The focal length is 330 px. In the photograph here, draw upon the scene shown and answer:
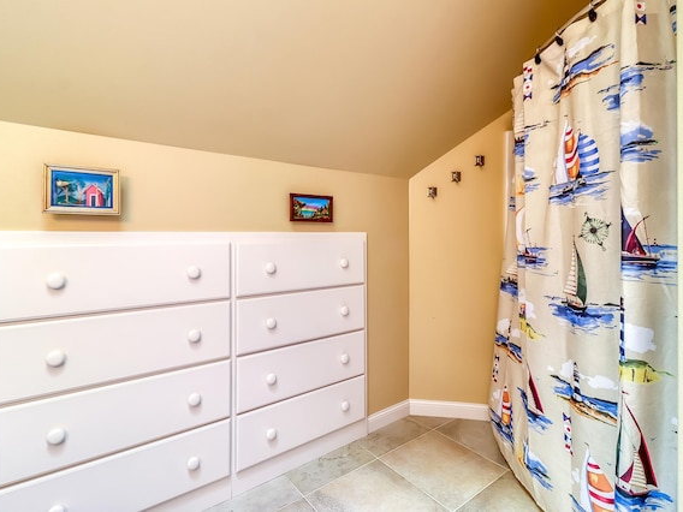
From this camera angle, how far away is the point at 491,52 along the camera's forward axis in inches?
64.4

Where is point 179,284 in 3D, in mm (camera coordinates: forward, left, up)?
(1342, 682, -119)

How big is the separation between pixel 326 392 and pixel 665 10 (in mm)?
1994

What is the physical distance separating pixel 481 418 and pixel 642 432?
127 centimetres

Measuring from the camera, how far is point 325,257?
5.83 ft

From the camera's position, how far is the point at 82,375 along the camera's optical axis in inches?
45.1

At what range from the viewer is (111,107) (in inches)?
45.6

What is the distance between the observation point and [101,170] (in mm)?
1168

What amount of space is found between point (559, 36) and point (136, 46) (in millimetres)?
1598

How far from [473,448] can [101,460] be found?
1.80 metres

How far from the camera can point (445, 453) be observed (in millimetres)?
1823

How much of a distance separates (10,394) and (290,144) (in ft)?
4.70

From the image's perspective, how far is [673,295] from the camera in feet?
3.28

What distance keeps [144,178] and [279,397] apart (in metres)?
1.18

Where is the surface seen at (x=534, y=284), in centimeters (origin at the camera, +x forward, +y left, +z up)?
(146, -84, -12)

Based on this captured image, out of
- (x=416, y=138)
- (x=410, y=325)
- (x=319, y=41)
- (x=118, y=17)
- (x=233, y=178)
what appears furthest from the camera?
(x=410, y=325)

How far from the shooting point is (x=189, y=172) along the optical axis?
55.2 inches

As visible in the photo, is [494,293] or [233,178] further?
[494,293]

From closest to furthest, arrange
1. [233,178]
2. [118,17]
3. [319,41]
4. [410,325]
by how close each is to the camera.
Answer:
[118,17], [319,41], [233,178], [410,325]

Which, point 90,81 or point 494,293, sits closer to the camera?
point 90,81

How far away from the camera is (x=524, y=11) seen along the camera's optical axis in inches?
59.6

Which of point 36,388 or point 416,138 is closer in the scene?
point 36,388

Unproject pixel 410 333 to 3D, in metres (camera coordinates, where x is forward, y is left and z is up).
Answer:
(2.25, -0.47, -0.53)
